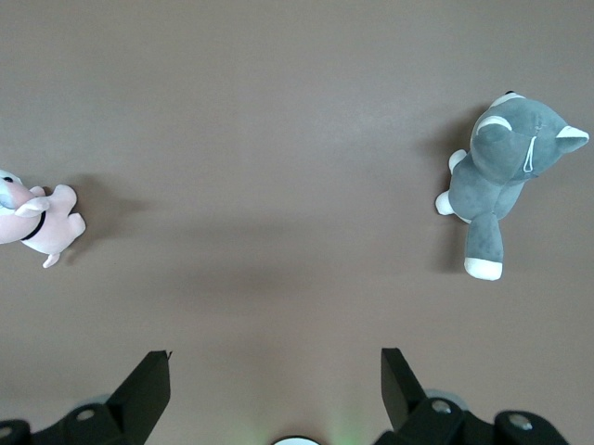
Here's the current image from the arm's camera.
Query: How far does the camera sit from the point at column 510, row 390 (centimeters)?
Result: 67.8 centimetres.
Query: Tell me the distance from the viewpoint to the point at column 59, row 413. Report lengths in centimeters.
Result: 73.0 centimetres.
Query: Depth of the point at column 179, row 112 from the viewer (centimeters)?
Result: 61.9 centimetres.
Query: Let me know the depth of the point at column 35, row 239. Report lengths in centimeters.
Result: 58.1 centimetres.
